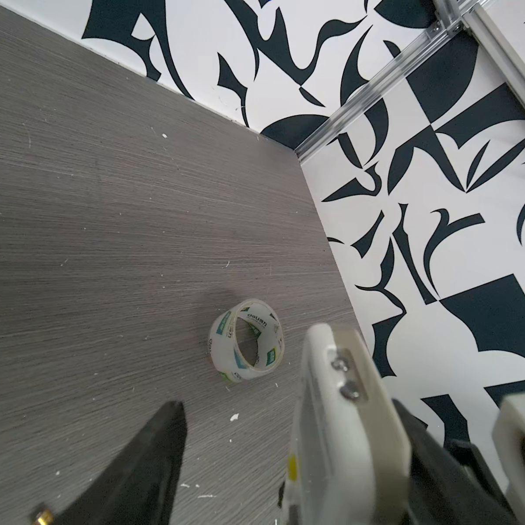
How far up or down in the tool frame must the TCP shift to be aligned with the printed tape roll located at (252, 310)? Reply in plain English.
Move 15.6 cm down.
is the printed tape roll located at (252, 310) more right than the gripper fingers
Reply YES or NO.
NO
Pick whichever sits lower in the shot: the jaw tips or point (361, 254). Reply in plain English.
The jaw tips are lower in the shot.
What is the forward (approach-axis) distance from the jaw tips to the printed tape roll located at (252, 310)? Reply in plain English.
Close to 25.9 cm.
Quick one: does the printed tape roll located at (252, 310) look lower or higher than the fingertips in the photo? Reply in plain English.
The printed tape roll located at (252, 310) is higher in the photo.
